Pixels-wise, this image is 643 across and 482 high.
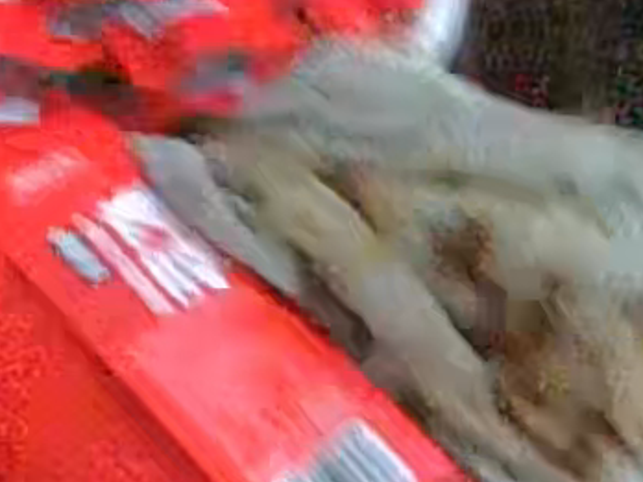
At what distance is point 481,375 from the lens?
47.6 cm

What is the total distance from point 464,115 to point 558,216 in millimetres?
64

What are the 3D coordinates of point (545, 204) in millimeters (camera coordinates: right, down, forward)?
(91, -15, 496)

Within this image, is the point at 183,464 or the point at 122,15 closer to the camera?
the point at 183,464

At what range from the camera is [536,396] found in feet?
1.547

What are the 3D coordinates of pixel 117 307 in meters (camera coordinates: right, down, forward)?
(-0.081, 0.026, 0.472)

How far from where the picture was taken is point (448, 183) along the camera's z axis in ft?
1.663

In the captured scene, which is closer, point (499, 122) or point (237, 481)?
point (237, 481)

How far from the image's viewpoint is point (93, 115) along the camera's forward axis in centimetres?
54.0

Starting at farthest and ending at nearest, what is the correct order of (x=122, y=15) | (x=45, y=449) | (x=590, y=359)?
(x=122, y=15)
(x=590, y=359)
(x=45, y=449)

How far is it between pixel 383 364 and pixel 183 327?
8.1cm

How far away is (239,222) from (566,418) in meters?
0.152

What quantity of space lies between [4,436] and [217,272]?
0.361 feet

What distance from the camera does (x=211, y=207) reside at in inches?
19.89

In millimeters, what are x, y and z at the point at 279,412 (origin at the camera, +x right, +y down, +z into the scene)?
(-16, 66, 458)

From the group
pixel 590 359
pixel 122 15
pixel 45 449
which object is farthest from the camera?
pixel 122 15

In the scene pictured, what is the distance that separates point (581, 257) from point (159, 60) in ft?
0.698

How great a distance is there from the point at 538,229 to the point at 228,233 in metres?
0.126

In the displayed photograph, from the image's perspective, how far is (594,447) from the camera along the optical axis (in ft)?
1.526

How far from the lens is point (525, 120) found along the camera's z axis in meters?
0.517

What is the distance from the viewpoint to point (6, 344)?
45.6cm

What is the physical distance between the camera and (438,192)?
50.6 cm
